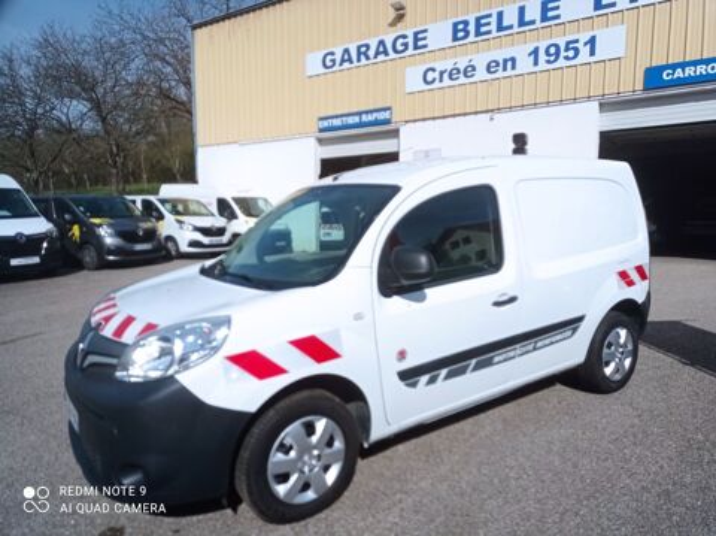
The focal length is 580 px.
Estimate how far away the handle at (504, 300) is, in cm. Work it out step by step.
Opposite edges: (491, 304), (517, 295)
Actual size ≈ 16.5 cm
Size in the image = √((517 − 491)² + (304 − 295)²) = 28 px
Depth = focal length × actual size ÷ size in the image = 580 × 16.5 ÷ 28 = 341.8 cm
